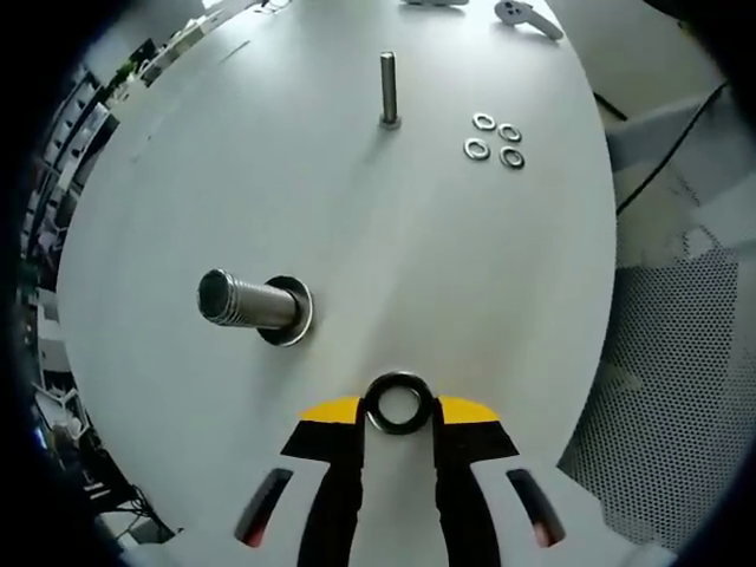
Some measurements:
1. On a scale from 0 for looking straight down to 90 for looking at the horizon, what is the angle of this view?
12°.
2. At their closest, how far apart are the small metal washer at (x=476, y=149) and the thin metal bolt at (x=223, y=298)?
5 inches.
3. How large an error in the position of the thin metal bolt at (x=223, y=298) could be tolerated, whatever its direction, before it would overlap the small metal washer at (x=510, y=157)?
6 inches.
